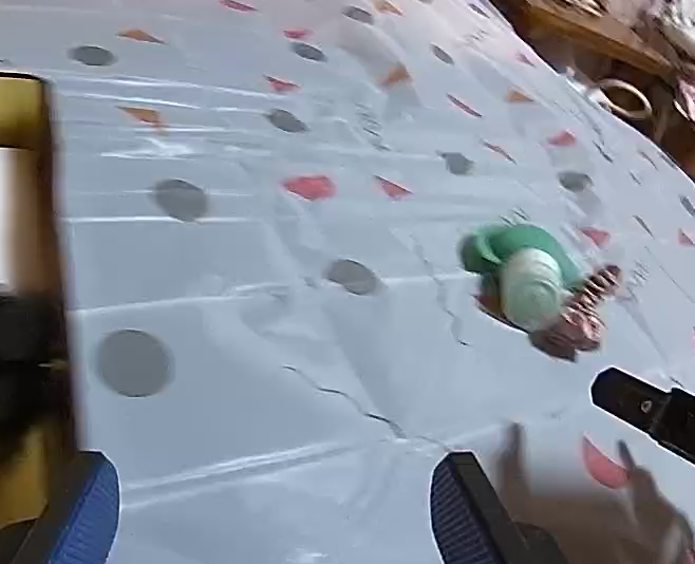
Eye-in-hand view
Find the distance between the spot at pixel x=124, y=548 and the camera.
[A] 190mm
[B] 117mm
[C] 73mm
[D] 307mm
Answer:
A
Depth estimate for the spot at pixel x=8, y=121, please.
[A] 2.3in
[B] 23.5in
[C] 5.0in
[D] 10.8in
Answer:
D
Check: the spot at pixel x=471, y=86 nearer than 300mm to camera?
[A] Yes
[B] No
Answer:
B
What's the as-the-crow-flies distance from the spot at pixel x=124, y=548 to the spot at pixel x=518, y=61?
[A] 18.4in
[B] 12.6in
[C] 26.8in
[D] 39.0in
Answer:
C
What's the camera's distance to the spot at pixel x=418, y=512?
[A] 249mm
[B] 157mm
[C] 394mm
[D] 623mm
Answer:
A
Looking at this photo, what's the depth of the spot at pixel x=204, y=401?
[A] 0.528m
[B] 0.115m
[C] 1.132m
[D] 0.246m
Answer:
D
